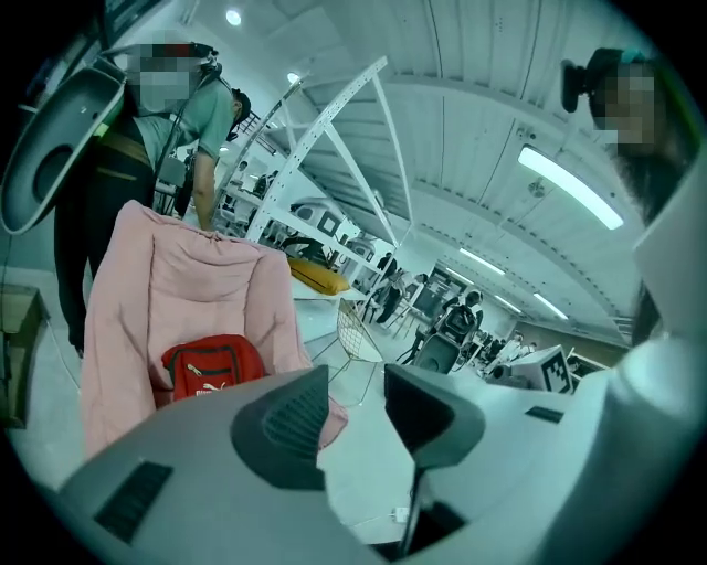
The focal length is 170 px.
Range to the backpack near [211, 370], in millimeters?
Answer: 341mm
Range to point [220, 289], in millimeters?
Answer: 475mm
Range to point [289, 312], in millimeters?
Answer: 607mm
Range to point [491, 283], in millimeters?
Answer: 3656mm
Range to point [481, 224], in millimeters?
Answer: 2648mm
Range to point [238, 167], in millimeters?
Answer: 755mm
